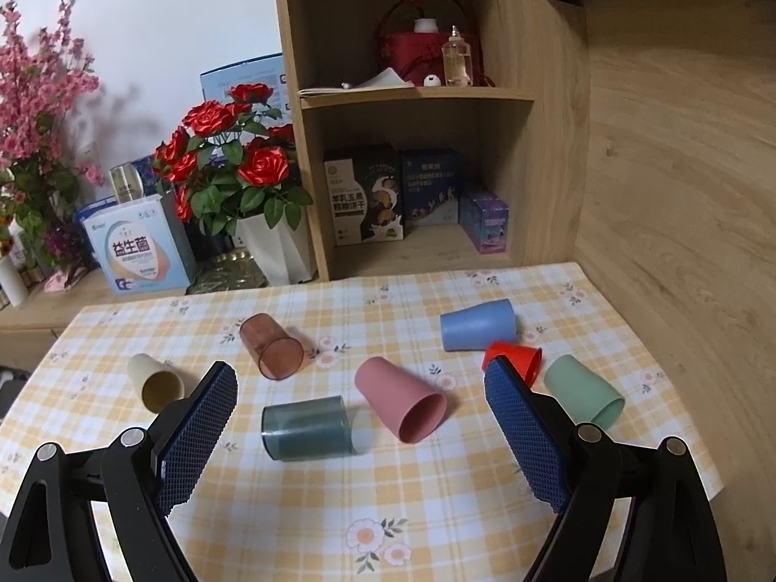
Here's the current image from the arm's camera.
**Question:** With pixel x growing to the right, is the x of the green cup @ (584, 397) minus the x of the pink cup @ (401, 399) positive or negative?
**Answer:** positive

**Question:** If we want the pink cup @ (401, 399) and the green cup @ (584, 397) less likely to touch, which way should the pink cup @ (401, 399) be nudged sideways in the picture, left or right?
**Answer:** left

